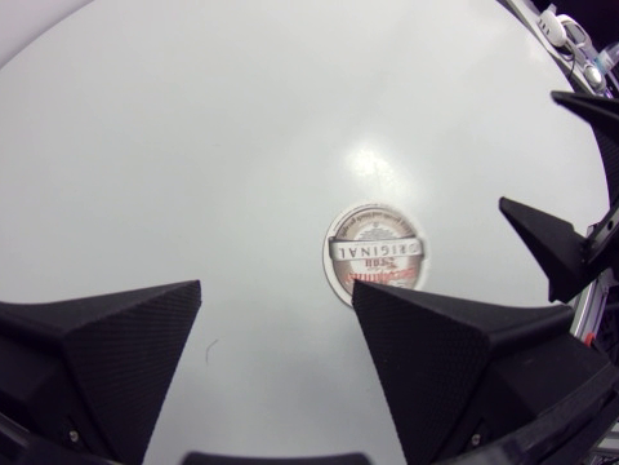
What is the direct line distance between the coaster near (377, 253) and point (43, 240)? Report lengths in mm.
322mm.
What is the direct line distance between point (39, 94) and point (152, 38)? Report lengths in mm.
176mm.
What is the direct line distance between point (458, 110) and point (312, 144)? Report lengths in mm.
218mm.
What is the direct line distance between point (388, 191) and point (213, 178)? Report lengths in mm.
165mm.
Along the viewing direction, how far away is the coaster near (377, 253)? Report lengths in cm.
25.8cm.
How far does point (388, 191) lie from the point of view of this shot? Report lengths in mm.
276mm.
